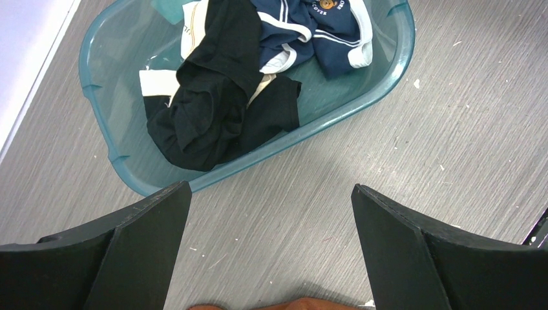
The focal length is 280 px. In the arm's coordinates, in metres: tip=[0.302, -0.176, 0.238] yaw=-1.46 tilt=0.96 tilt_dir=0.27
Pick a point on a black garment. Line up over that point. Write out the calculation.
Black garment: pixel (204, 130)
Where the gripper would land: (308, 182)
Error right in the image ≈ -0.093 m
Error up in the image ≈ 0.054 m
Image right, in the arm's axes = (cos(yaw), sin(yaw)) = (cos(-1.46), sin(-1.46)) = (0.111, -0.994)
Image up, in the arm's axes = (-sin(yaw), cos(yaw)) = (0.994, 0.111)
Move = error right · image right + error up · image up = -0.093 · (0.111, -0.994) + 0.054 · (0.994, 0.111) = (0.043, 0.098) m
Target = tip + move = (0.302, -0.176) + (0.043, 0.098) = (0.345, -0.078) m
Length of the move = √(0.043² + 0.098²) = 0.107 m
Lined up before moving (within 0.02 m)? 0.107 ≥ 0.02, so no
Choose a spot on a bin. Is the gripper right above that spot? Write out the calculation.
Bin: pixel (132, 39)
Where the gripper would land: (308, 182)
Error right in the image ≈ -0.225 m
Error up in the image ≈ 0.189 m
Image right, in the arm's axes = (cos(yaw), sin(yaw)) = (cos(-1.46), sin(-1.46)) = (0.111, -0.994)
Image up, in the arm's axes = (-sin(yaw), cos(yaw)) = (0.994, 0.111)
Move = error right · image right + error up · image up = -0.225 · (0.111, -0.994) + 0.189 · (0.994, 0.111) = (0.163, 0.245) m
Target = tip + move = (0.302, -0.176) + (0.163, 0.245) = (0.465, 0.069) m
Length of the move = √(0.163² + 0.245²) = 0.294 m
Lined up (within 0.02 m)? 0.294 ≥ 0.02, so no
